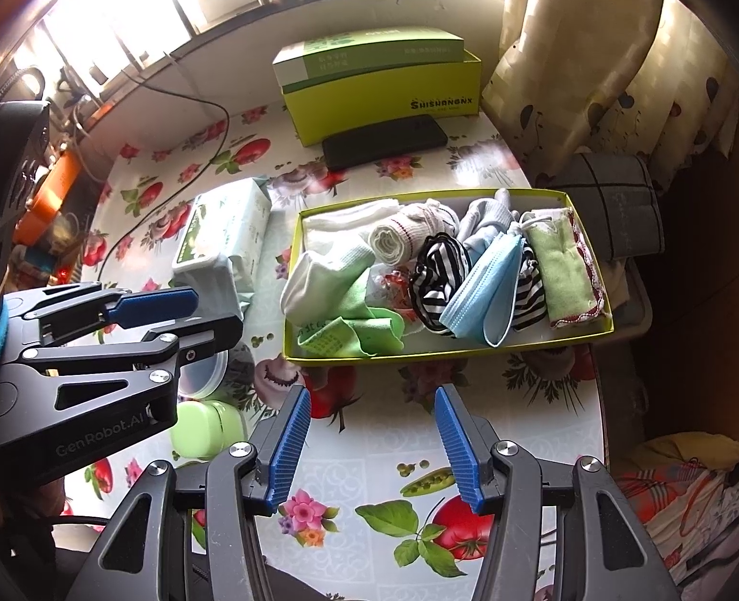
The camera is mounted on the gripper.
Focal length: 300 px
depth to the spot at pixel (474, 218): 228 millimetres
the spot at pixel (263, 193)–the spot at pixel (597, 366) distance: 402 millimetres
the spot at pixel (355, 160) depth value: 346 millimetres
far object the spot at pixel (192, 138) vs the spot at pixel (263, 193): the spot at pixel (192, 138)
the spot at pixel (184, 182) distance to camera: 427 millimetres
the spot at pixel (251, 306) or the spot at pixel (597, 366) in front: the spot at pixel (597, 366)
spatial distance the spot at pixel (474, 218) to the spot at pixel (192, 138): 616 millimetres
